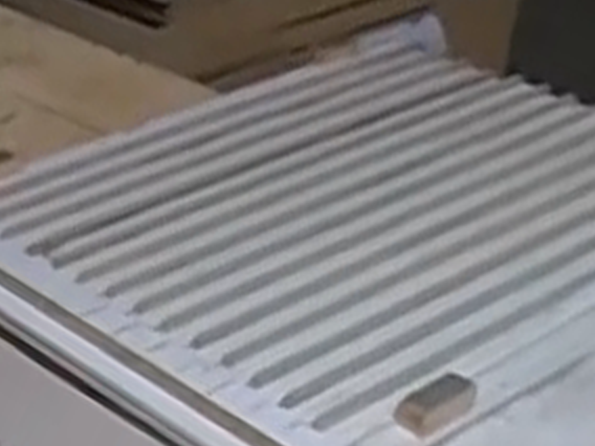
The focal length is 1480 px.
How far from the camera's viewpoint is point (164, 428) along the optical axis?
878mm

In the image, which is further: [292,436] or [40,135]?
[40,135]

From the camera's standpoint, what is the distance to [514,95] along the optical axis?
1404 mm

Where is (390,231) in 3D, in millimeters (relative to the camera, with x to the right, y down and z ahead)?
(70, 7, 1176)

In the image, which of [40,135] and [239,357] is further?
[40,135]

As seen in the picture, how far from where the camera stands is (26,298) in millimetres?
1028

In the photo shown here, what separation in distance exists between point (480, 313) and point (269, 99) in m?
0.394

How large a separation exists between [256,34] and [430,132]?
0.644 meters

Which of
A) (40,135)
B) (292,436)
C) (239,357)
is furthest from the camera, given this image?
(40,135)

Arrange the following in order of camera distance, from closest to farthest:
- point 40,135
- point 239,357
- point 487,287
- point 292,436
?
point 292,436
point 239,357
point 487,287
point 40,135

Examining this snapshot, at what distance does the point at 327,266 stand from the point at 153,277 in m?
0.133

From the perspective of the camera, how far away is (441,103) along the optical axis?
1.379 metres

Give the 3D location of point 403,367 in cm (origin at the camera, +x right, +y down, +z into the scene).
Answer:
(6.9, 9.6, 100.7)

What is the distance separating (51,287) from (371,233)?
26.6 centimetres

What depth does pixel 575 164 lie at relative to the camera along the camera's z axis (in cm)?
128.8

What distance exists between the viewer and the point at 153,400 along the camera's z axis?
35.71 inches

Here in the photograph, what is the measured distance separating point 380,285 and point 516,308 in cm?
9.8

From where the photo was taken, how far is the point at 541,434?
3.179 feet

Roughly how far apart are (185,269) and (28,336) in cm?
15.6

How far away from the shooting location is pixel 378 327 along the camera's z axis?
1.060 metres

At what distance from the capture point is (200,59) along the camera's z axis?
1.879 metres

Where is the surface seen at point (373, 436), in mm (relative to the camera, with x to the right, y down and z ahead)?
(47, 134, 941)

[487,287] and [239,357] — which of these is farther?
[487,287]
